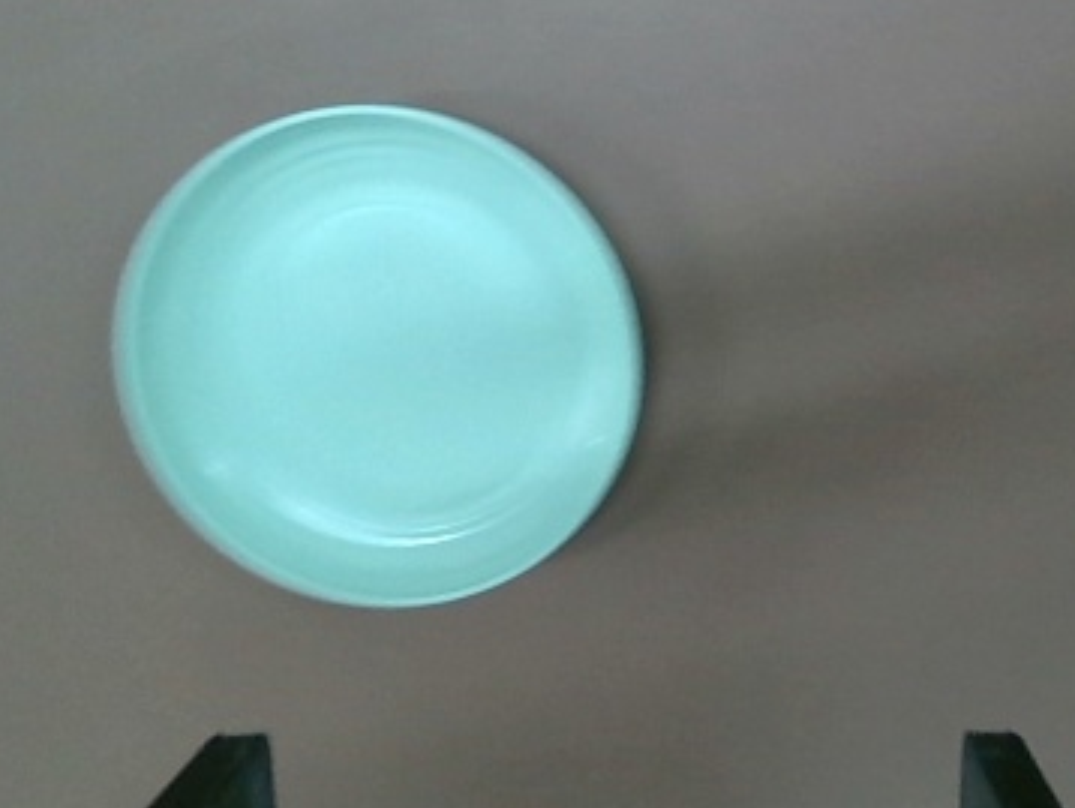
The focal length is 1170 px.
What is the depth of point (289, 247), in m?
0.452
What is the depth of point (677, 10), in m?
0.440
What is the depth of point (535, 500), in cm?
46.6
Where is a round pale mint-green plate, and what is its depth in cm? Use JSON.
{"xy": [379, 355], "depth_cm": 46.2}
